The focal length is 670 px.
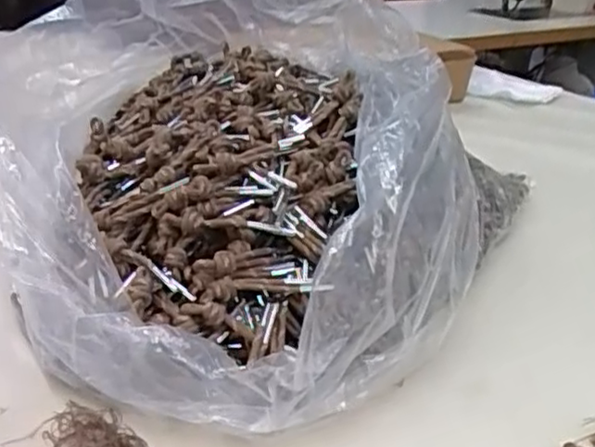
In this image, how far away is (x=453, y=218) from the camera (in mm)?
531

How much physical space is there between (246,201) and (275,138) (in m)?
0.070

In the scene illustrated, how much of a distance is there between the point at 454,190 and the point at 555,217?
0.824 ft

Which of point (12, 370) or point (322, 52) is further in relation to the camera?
point (322, 52)

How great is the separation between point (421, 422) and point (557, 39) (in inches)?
68.13

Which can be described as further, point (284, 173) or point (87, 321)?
point (284, 173)

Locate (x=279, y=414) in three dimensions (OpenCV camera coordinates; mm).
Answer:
(-11, 108, 375)

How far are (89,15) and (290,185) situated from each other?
0.366 meters

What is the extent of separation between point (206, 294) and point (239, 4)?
0.380 meters

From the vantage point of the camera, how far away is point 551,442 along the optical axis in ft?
1.450

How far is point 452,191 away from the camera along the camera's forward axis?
544 mm

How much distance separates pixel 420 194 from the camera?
526mm

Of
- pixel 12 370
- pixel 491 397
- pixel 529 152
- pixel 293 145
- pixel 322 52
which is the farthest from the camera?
pixel 529 152

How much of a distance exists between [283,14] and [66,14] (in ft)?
0.750

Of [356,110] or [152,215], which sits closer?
[152,215]

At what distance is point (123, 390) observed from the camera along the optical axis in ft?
1.283

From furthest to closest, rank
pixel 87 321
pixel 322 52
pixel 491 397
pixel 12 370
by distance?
pixel 322 52 > pixel 491 397 > pixel 12 370 > pixel 87 321

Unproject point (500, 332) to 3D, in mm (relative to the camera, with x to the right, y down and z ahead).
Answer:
(160, 88, 547)

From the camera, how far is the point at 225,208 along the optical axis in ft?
1.589

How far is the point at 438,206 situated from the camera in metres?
0.536

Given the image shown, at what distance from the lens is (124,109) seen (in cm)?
70.0

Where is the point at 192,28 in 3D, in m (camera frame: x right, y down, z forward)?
(-0.123, -0.226, 0.778)

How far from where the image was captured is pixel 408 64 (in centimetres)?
59.5
